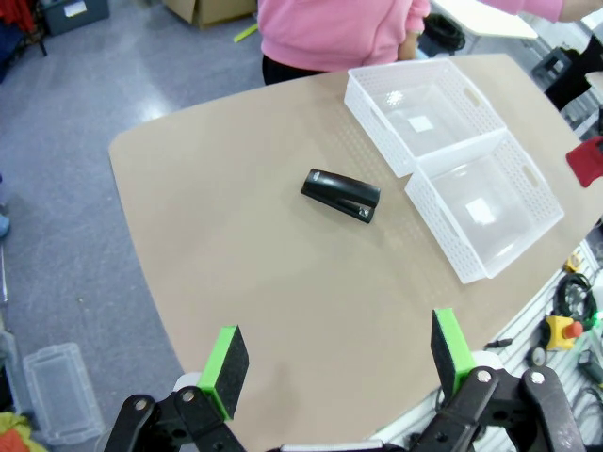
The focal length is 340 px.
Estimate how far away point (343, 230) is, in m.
0.52
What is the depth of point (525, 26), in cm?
111.7
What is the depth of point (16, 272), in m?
1.20
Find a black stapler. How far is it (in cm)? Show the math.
Location: (349, 195)
Edges: (308, 176), (375, 207)
Span in the image = sqrt((375 - 308)**2 + (207 - 176)**2) = 74 px
Physical span ~ 10.9 cm
Distance = focal length * physical span / span in the image = 340 * 10.9 / 74 = 50.1 cm
